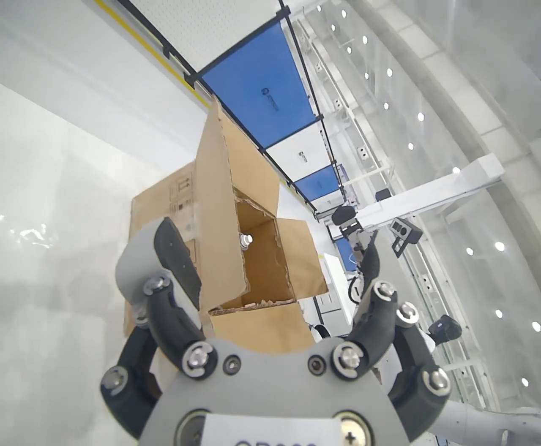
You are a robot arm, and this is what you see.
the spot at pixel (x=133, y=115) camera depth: 1.23 m
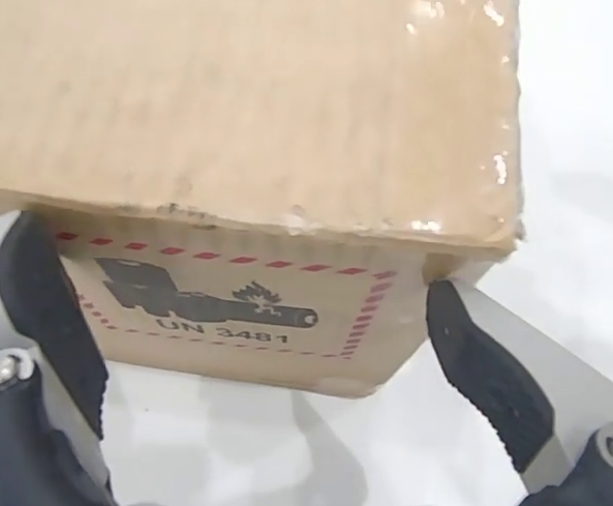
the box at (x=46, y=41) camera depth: 0.10 m
